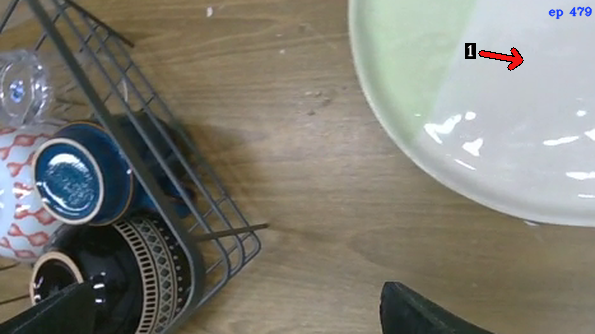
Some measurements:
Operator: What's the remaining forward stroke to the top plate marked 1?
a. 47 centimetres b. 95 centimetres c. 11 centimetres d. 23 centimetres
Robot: c. 11 centimetres
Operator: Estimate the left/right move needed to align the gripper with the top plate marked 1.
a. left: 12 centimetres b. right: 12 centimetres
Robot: b. right: 12 centimetres
